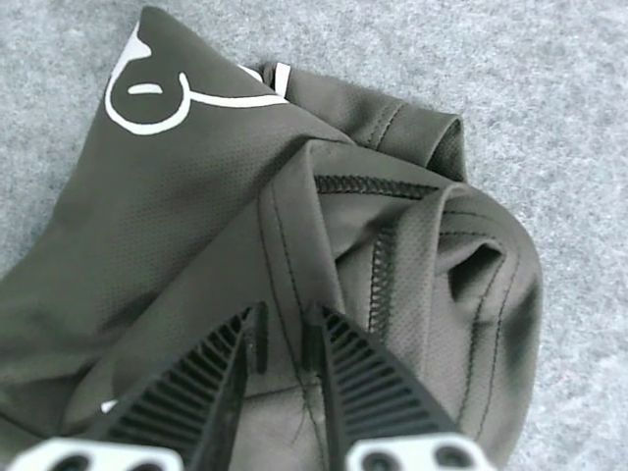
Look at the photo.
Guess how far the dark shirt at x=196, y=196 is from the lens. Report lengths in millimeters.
roughly 147 mm
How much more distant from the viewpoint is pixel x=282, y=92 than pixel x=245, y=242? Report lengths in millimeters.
roughly 39 mm
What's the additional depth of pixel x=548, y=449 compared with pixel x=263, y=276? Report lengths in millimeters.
roughly 29 mm
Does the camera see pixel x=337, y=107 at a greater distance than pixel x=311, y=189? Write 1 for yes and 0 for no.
1
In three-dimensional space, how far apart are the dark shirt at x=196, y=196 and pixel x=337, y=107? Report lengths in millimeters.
roughly 64 mm
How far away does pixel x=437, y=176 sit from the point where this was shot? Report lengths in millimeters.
roughly 140 mm
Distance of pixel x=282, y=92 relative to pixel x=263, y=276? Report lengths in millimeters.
roughly 80 mm
